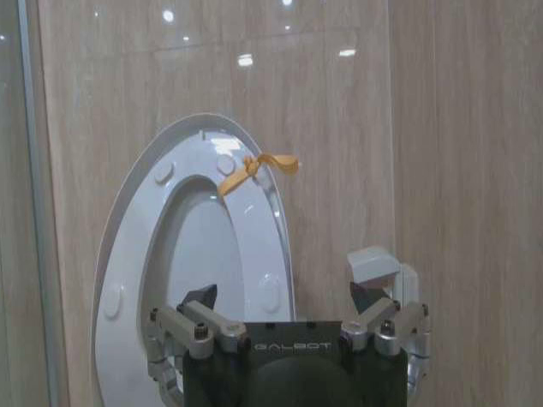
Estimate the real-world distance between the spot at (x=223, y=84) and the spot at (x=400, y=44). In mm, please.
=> 495 mm
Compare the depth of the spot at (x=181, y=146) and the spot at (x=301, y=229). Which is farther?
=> the spot at (x=301, y=229)
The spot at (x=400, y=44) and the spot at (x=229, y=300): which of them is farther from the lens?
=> the spot at (x=400, y=44)
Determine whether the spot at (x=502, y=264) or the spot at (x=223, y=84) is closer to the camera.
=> the spot at (x=502, y=264)
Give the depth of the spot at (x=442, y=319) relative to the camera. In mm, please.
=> 518 mm
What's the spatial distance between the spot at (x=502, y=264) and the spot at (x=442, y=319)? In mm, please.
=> 190 mm
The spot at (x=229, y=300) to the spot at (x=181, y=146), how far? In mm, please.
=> 263 mm
